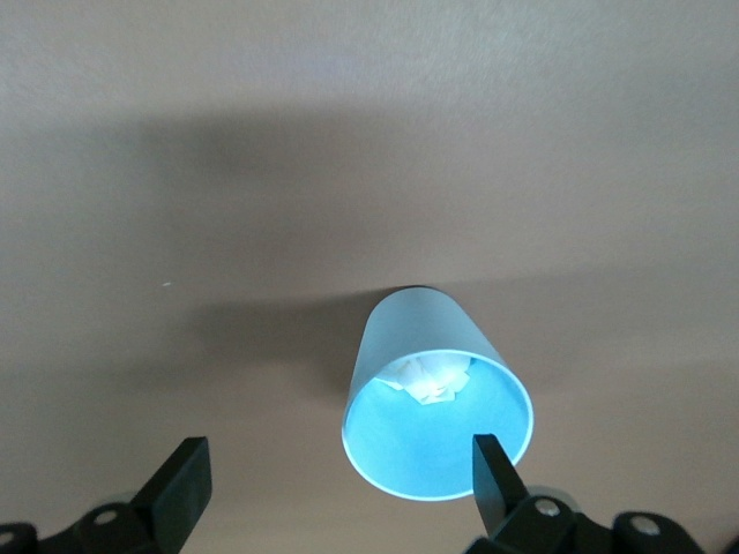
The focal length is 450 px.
[request] Which is further off, pixel (142, 169) or pixel (667, 476)?
[reply] Pixel (667, 476).
[request] Which is further off, pixel (239, 165) or pixel (343, 536)?
[reply] Pixel (343, 536).
[request] Which is further off, pixel (73, 27) or pixel (20, 249)?
[reply] Pixel (20, 249).
[request] What's the depth of pixel (417, 435) in this frame?
[reply] 21.8 centimetres.
